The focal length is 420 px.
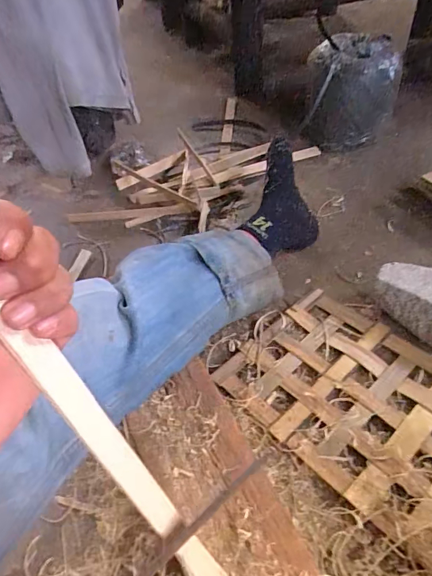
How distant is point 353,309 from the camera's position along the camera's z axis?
2.033 ft

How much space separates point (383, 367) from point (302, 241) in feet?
0.818

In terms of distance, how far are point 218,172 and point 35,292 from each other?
0.728 m

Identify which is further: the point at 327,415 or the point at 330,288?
the point at 330,288

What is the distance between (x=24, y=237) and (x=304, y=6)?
4.616 ft

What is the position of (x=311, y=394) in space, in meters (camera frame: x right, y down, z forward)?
(0.120, 0.134, 0.526)

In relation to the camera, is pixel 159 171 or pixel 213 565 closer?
pixel 213 565

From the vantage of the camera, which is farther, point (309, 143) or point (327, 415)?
point (309, 143)

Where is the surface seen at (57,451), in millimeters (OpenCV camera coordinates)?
(-139, 144, 365)

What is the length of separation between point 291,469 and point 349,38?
0.853 m

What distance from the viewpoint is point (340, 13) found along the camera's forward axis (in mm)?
1221

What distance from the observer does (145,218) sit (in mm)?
820

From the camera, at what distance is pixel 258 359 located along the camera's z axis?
569 millimetres

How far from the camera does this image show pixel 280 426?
1.649ft

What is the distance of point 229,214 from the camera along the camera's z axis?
815 millimetres

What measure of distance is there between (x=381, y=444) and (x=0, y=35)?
0.762 m

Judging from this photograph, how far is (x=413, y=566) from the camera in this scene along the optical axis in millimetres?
392

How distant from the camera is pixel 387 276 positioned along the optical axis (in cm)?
57.2

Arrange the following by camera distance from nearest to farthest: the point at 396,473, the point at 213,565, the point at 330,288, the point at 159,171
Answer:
the point at 213,565 → the point at 396,473 → the point at 330,288 → the point at 159,171

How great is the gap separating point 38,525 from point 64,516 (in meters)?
0.028

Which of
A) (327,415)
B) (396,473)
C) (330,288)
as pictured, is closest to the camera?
(396,473)

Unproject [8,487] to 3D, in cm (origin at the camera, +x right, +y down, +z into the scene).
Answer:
(-16.3, 15.7, 32.8)

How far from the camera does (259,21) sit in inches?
53.00
